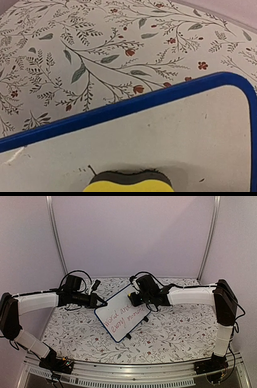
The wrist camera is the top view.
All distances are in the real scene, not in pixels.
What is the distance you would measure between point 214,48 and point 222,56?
20 millimetres

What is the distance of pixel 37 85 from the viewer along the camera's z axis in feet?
1.06

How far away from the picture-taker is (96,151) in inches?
3.52

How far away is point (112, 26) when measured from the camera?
0.38 meters

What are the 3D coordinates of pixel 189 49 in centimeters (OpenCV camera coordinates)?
(10.0, -7.6, 33.6)

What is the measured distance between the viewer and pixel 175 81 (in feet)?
1.00

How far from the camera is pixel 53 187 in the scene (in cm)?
9.1

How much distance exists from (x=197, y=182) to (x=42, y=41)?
1.240 ft

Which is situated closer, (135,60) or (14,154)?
(14,154)

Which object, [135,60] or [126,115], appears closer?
[126,115]

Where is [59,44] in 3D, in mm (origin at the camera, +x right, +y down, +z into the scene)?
(-124, -96, 371)

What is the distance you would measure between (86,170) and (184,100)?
53 mm

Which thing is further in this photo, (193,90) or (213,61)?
(213,61)

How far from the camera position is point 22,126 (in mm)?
285

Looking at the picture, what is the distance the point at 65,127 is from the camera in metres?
0.09

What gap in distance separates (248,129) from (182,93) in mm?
42

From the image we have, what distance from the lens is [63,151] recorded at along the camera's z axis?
0.290 ft

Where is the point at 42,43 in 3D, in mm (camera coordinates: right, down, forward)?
(-163, -103, 381)

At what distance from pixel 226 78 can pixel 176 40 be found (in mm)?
274

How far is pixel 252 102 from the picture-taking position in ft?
0.31

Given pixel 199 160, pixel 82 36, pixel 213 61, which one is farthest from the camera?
pixel 82 36

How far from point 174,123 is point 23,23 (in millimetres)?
461

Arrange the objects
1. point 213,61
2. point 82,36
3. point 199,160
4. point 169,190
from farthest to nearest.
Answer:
1. point 82,36
2. point 213,61
3. point 199,160
4. point 169,190
